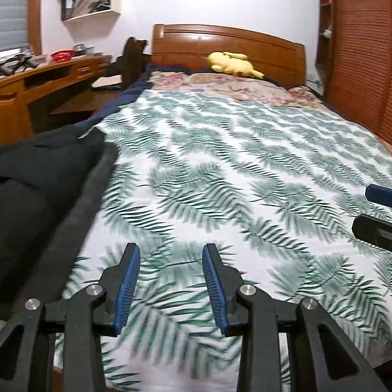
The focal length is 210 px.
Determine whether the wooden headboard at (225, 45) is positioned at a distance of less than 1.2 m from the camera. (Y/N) N.
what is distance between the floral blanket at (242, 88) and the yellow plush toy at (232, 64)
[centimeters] 31.2
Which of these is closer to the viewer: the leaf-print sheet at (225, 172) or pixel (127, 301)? pixel (127, 301)
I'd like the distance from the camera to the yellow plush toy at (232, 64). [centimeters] 144.6
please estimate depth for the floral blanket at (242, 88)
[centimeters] 134.3
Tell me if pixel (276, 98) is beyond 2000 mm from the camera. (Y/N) N.
